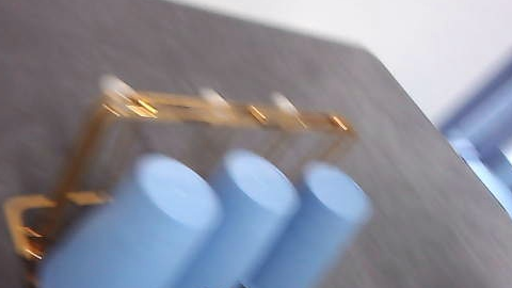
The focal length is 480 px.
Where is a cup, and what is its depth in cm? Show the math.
Location: (104, 278)
Edge pixels: (91, 212), (168, 286)
Size in pixels = √((168 - 91)² + (286 - 212)²) = 107 px
Actual size ≈ 6.7 cm
Distance = focal length × actual size / size in pixels = 480 × 6.7 / 107 = 30.1 cm
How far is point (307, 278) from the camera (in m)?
0.385
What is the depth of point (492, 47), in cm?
124.3
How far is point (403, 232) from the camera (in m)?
0.679
